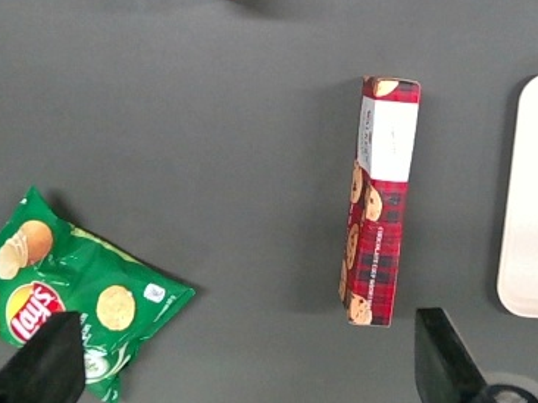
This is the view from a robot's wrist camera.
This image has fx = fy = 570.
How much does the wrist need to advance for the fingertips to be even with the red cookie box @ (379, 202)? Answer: 13.8 inches
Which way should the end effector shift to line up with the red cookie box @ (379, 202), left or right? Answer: right
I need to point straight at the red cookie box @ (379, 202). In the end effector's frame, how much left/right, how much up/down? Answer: 3.9 inches right, 2.9 inches down
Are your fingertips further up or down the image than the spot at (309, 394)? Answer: up
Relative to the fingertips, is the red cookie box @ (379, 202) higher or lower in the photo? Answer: higher
